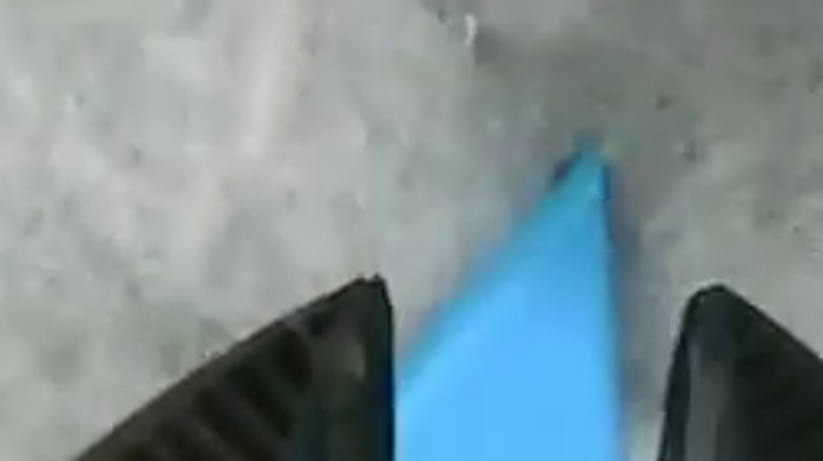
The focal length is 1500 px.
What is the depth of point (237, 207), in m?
0.15
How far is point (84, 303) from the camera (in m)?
0.15
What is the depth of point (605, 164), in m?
0.14
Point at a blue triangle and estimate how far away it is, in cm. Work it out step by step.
Location: (509, 406)
Endpoints: (419, 338), (615, 331)
Size in pixels = √((615 − 419)² + (338 − 331)²) = 196 px
True size ≈ 1.9 cm
Distance = focal length × true size / size in pixels = 1500 × 1.9 / 196 = 14.5 cm
